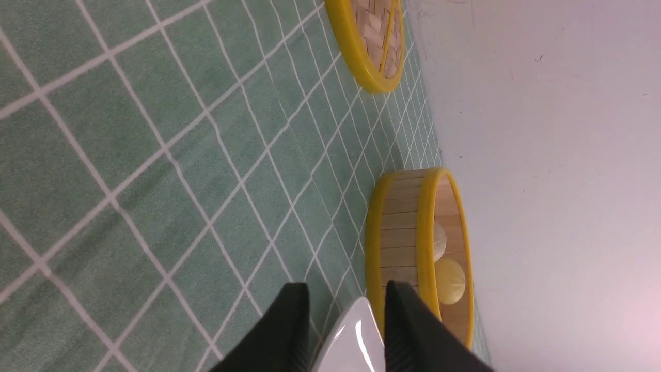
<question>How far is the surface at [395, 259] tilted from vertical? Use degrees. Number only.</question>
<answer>0</answer>
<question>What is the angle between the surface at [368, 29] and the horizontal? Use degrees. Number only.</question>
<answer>14</answer>
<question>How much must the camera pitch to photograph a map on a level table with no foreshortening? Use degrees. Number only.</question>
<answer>66</answer>
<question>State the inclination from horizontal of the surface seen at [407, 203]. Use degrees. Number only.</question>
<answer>90</answer>
